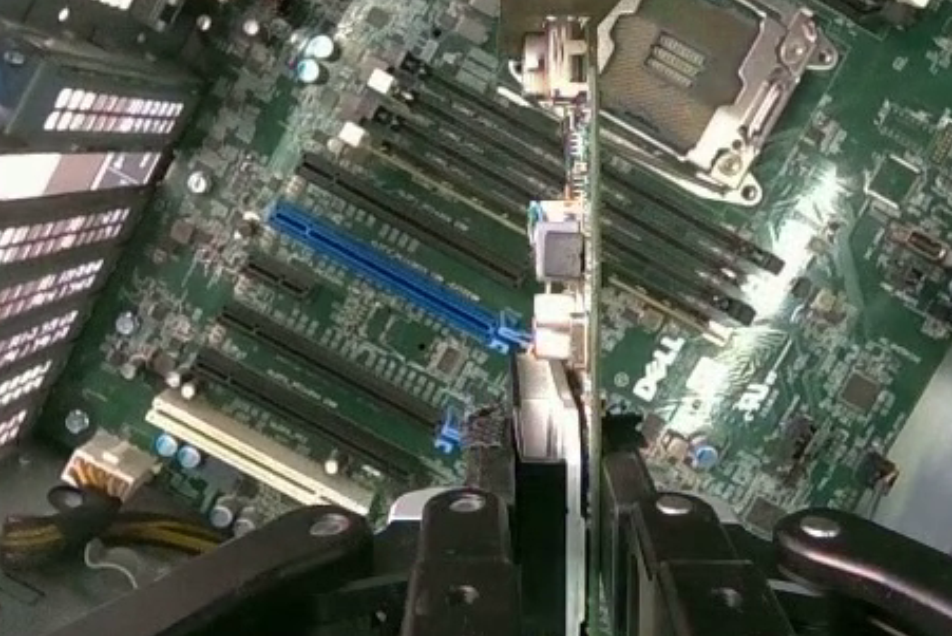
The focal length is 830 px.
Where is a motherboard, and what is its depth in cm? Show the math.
Location: (305, 324)
Opposite edges: (196, 17), (929, 375)
Size in pixels = √((929 - 196)² + (375 - 17)²) = 816 px
Physical size ≈ 29.4 cm
Distance = focal length × physical size / size in pixels = 830 × 29.4 / 816 = 29.9 cm
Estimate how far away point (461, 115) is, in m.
0.294
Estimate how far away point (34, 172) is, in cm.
21.3
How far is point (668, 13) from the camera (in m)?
0.294
